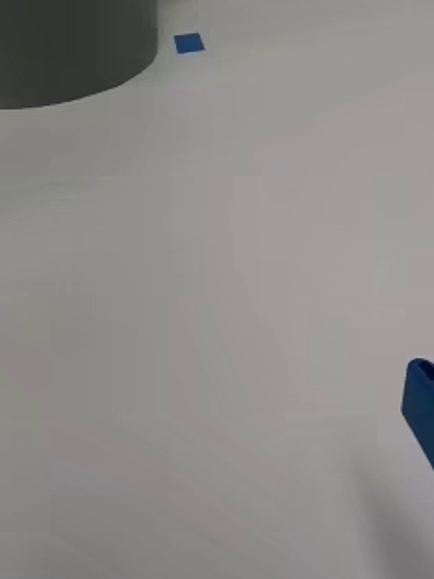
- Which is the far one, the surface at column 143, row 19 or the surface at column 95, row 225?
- The farther one is the surface at column 143, row 19.
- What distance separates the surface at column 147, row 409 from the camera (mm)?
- I'd estimate 240 mm.
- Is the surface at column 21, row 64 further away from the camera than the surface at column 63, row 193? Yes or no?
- Yes.
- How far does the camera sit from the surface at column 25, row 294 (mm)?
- 288 mm.
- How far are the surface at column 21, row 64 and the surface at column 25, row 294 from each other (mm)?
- Close to 189 mm.
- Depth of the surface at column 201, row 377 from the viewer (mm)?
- The depth is 249 mm.
